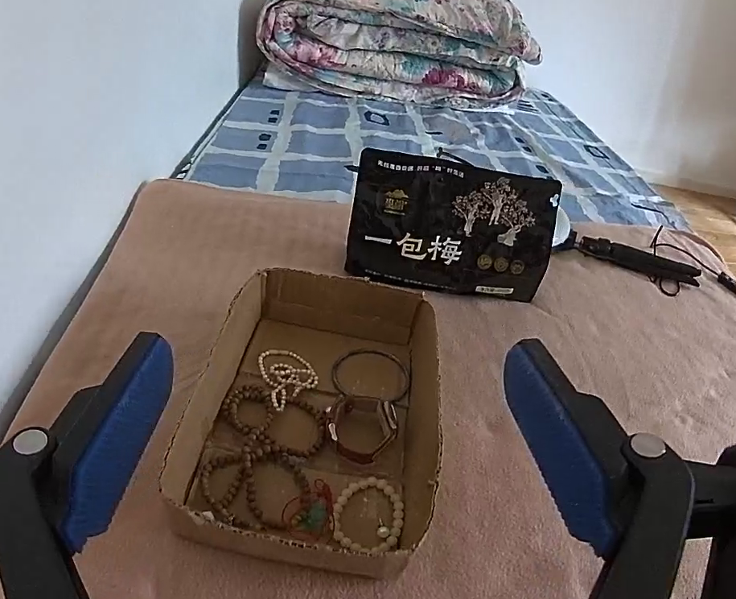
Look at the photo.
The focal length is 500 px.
1. Could you work out the distance between pixel 693,0 and pixel 488,41 (centimetres)?
approximately 117.5cm
2. does pixel 355,68 exceed 200cm in distance from the camera
no
3. Under 200cm from the camera, pixel 488,41?
yes
4. How much distance lies between pixel 672,307 and pixel 476,559, point to point (centimetres)?
approximately 47.8cm
5. In this picture, how far from the camera is pixel 9,39 (centimetres)?
approximately 27.0cm
6. Quick one: depth of pixel 672,307 (centimetres)?
approximately 60.9cm
7. Along the viewing direction, how far away is pixel 693,0 (centimetres)?
approximately 139.1cm
